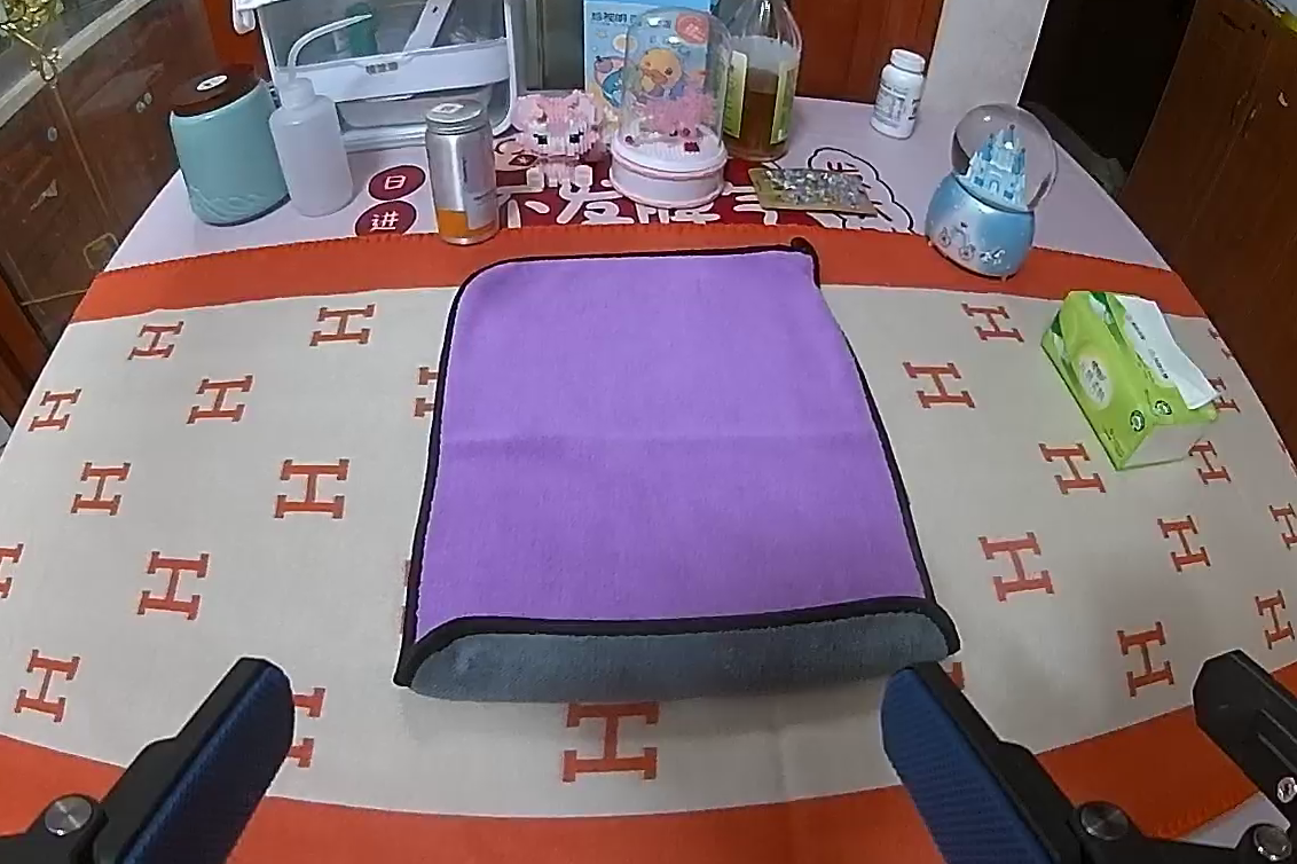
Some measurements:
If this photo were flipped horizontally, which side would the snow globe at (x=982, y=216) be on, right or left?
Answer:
left
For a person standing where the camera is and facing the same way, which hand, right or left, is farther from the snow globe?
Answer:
left
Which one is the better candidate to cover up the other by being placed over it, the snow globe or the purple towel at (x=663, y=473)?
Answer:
the purple towel
